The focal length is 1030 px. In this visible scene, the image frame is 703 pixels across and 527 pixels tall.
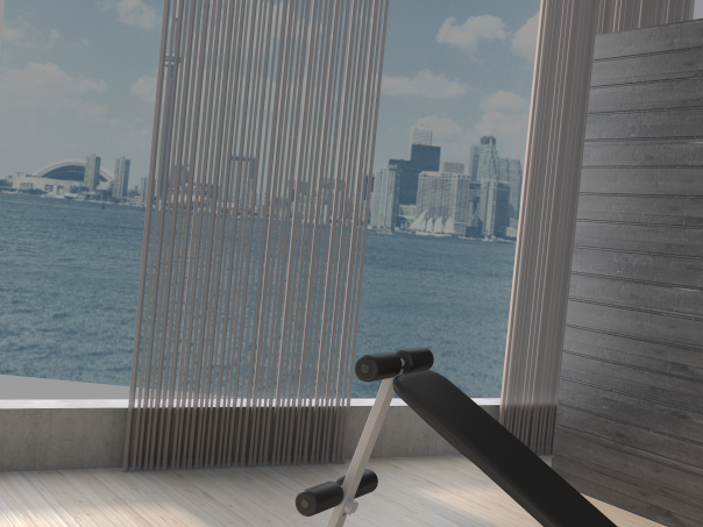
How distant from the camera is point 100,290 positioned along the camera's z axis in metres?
34.0

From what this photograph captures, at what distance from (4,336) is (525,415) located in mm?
31168

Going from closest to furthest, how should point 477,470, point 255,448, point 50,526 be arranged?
1. point 50,526
2. point 255,448
3. point 477,470

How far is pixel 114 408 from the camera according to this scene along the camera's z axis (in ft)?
14.4

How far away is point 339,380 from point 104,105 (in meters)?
30.6

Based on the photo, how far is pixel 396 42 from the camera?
33.9m

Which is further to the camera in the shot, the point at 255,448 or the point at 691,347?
the point at 255,448

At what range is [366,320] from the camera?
34.3 m

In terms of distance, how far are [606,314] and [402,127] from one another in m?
29.7

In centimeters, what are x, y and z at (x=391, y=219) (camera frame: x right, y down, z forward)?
(132, -146, 3413)

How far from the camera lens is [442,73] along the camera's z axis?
3399 centimetres

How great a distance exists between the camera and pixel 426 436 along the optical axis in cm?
527

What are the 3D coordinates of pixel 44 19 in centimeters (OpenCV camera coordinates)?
(-1009, -804, 3364)

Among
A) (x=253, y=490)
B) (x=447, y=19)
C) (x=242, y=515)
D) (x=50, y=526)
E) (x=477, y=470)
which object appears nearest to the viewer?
(x=50, y=526)

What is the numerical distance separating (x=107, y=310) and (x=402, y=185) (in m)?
10.6

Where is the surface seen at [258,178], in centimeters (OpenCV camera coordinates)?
(-306, -281, 3400)

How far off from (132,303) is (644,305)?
30.8 metres

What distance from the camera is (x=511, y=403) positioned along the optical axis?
215 inches

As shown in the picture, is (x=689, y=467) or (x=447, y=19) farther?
(x=447, y=19)

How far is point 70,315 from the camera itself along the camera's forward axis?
112ft

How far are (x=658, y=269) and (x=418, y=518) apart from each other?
4.93 feet

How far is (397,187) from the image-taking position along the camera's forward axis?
1342 inches
